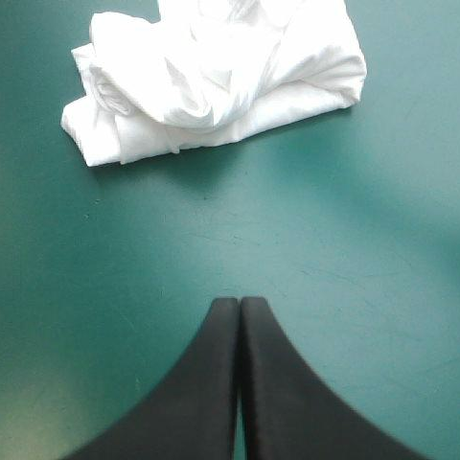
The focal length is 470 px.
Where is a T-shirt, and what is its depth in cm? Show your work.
Position in the image: (213, 82)
Opposite edges: (85, 92), (357, 41)
Span in the image = √((357 - 85)² + (92 - 41)²) = 277 px
Physical span ≈ 23.7 cm
Distance from the camera = focal length × physical span / span in the image = 470 × 23.7 / 277 = 40.2 cm
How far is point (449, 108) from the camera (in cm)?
42.3
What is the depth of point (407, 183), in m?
0.402
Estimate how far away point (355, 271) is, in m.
0.379
